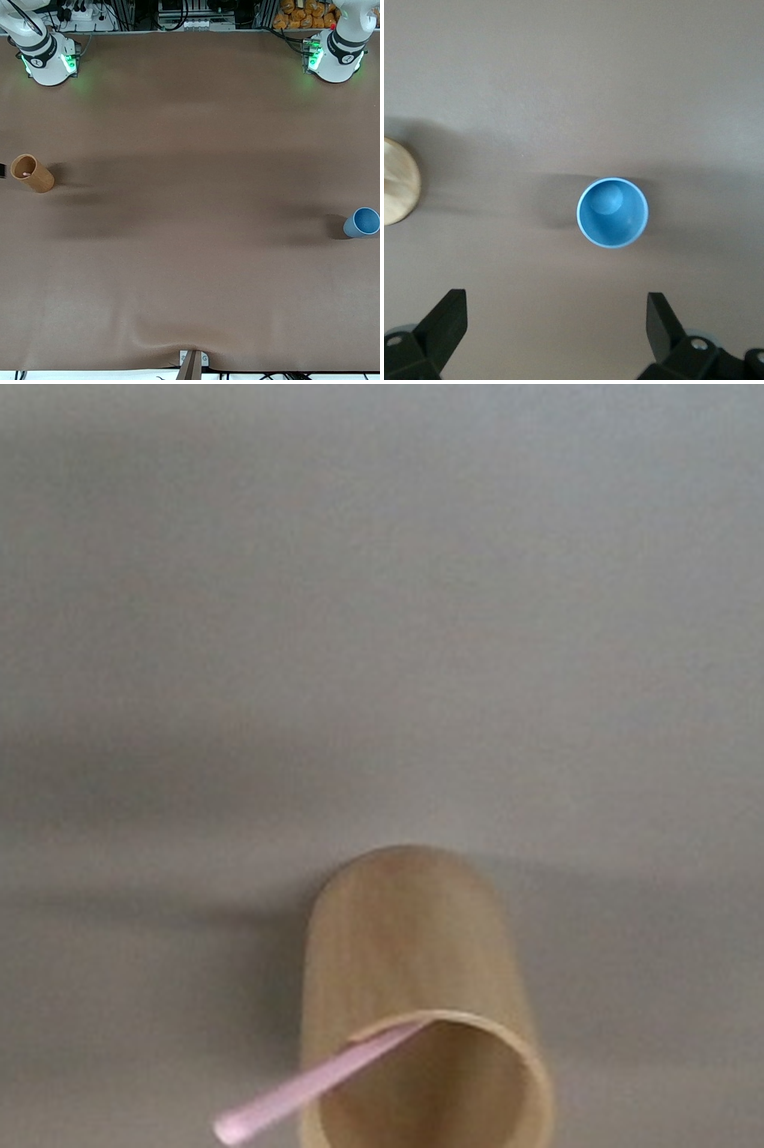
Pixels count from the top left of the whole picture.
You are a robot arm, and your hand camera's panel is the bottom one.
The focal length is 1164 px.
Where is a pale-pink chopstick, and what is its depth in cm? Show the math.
Position in the image: (310, 1092)
Opposite edges: (216, 1139), (426, 1023)
Apparent size = √((426 − 216)² + (1139 − 1023)²) = 240 px
Physical size ≈ 7.0 cm
Depth = focal length × physical size ÷ apparent size = 1164 × 7.0 ÷ 240 = 34.0 cm
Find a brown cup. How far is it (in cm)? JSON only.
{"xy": [414, 948], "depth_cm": 37.9}
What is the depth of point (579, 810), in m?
0.452
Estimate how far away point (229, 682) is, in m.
0.425
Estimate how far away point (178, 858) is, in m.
0.453
